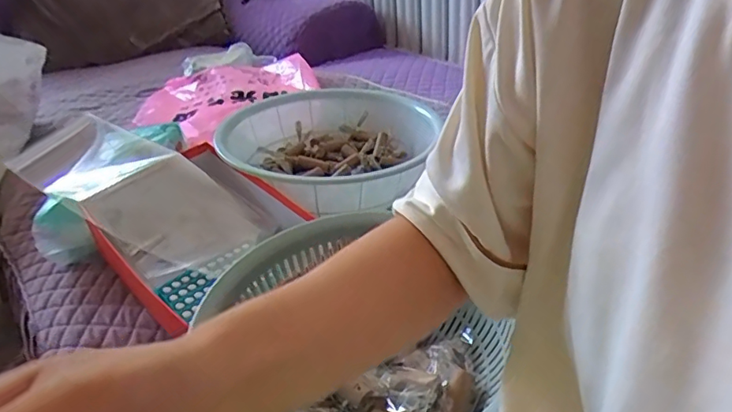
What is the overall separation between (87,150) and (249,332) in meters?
0.668

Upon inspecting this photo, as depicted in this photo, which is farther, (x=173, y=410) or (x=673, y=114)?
(x=673, y=114)

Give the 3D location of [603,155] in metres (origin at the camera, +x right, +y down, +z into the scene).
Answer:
(0.106, -0.023, 0.243)

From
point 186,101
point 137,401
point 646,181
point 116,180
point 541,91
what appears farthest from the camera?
point 186,101

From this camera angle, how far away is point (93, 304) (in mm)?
671

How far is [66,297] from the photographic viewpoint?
2.272 feet

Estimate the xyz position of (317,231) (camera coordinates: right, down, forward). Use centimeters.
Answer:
(-5.0, 2.6, 56.1)

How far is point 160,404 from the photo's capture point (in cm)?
17.2

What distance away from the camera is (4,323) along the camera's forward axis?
42.63 inches

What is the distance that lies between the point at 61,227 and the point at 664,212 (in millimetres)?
700

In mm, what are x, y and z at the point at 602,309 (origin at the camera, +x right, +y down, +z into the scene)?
(109, 47, 250)

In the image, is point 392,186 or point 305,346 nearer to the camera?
point 305,346

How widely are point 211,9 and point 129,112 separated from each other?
1.926 feet

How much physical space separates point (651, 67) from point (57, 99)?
1.324 meters

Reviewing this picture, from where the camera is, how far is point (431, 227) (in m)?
0.338

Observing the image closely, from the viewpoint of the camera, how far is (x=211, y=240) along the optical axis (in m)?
0.756

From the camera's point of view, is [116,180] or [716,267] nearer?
[716,267]

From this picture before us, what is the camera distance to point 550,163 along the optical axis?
0.275 meters

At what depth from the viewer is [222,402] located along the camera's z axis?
19.5 centimetres

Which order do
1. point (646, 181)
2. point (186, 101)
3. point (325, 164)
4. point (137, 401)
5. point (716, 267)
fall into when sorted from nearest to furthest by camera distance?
point (137, 401), point (716, 267), point (646, 181), point (325, 164), point (186, 101)

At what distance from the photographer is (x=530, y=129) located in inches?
10.60

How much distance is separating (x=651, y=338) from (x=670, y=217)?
4.9 centimetres

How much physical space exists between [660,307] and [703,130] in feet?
0.226
